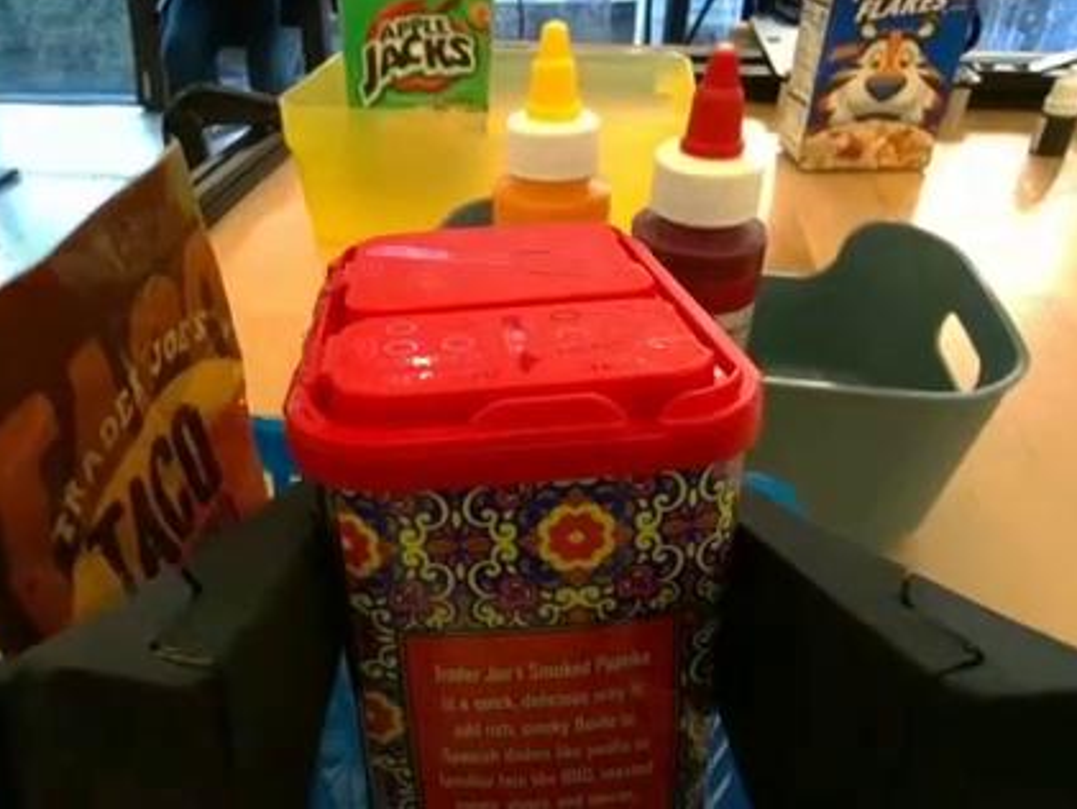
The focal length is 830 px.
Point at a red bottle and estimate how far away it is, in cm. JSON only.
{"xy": [702, 231], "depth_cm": 20.6}
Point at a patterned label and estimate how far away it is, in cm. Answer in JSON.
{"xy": [533, 590], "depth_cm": 8.1}
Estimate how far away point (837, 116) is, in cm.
44.8
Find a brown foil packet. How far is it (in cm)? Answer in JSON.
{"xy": [65, 416], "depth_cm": 10.3}
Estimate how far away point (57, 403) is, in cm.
10.2
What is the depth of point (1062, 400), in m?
0.277
